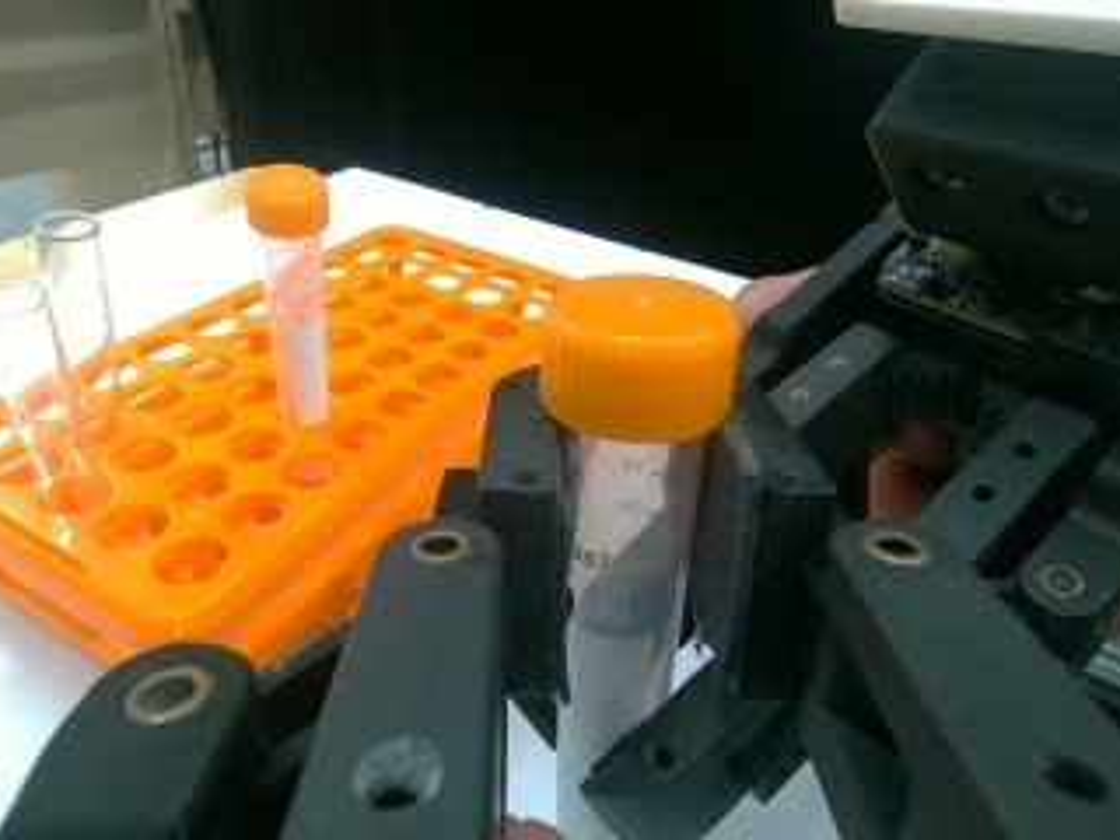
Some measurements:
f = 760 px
**Question:** Tearing strips off a print of this image starting at its bottom, which of the orange-capped tube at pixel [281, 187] or the orange cap at pixel [638, 365] is torn away first?
**Answer:** the orange cap

**Question:** If this photo were rotated 180 degrees, which would then sit nearer the bottom edge, the orange-capped tube or the orange cap at pixel [638, 365]?
**Answer:** the orange-capped tube

**Question:** Sweeping a sheet leftward across the whole view, which ends up covered last: the orange cap at pixel [638, 365] or the orange-capped tube?
**Answer:** the orange-capped tube

**Question:** To move the orange-capped tube onto the spot of the orange cap at pixel [638, 365] by the shortest path, which way does it go in the image, left or right?
**Answer:** right

**Question:** To focus on the orange cap at pixel [638, 365] instead of the orange-capped tube, should a photographer set the lens nearer or farther?
**Answer:** nearer

